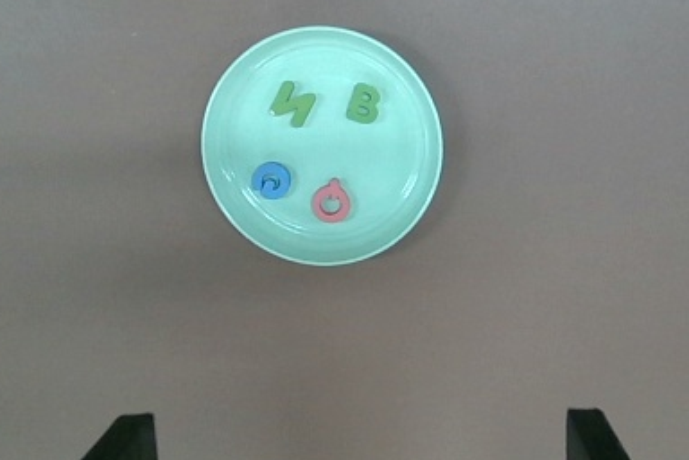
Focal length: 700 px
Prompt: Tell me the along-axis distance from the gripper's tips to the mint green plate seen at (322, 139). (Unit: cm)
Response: approximately 43 centimeters

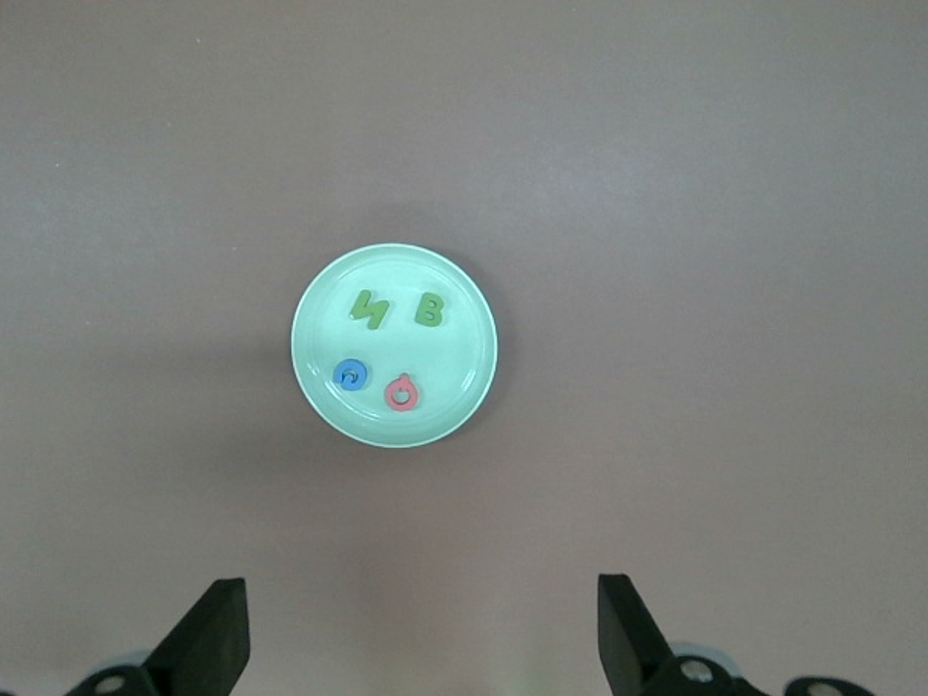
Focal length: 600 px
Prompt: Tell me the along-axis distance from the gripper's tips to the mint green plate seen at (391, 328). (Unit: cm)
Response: approximately 43 centimeters

